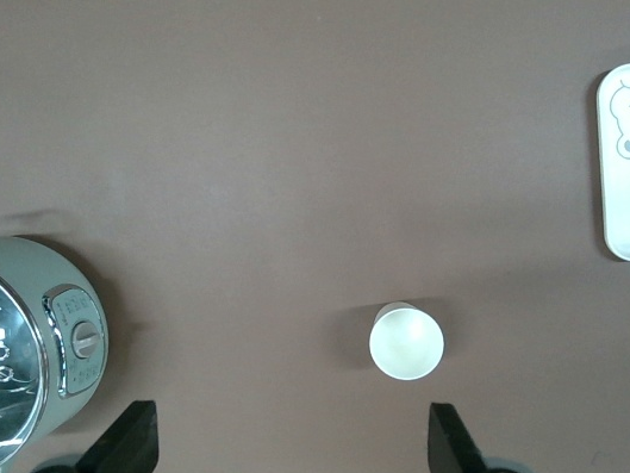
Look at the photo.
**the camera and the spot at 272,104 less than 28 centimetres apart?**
no

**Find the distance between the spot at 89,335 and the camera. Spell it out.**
fifty-two centimetres

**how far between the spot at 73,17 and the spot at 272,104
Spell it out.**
twenty-six centimetres

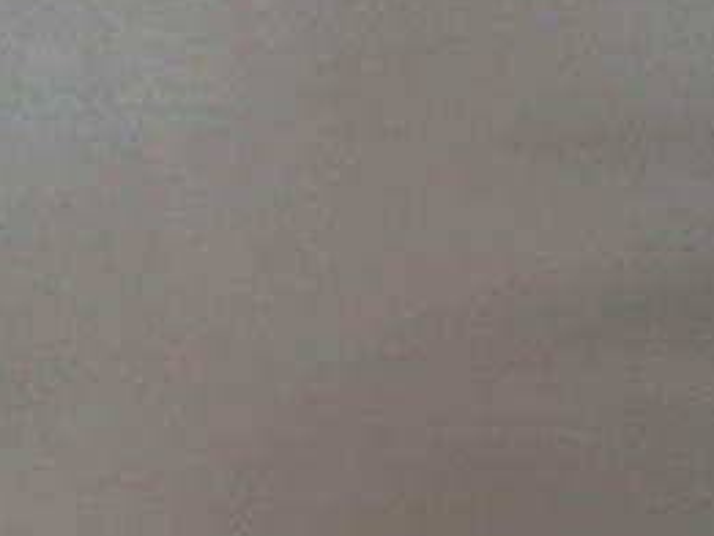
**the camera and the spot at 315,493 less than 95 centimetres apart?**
yes

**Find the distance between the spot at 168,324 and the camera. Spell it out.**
fifty-nine centimetres

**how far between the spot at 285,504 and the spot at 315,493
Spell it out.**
two centimetres

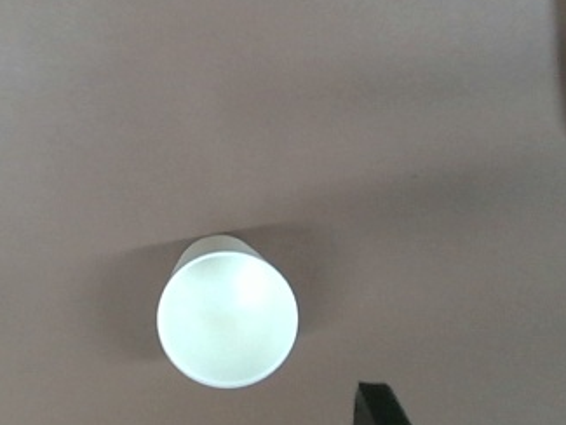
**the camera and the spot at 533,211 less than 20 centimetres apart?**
no

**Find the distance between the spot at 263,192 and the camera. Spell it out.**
forty-five centimetres

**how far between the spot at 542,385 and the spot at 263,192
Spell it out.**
twenty-four centimetres

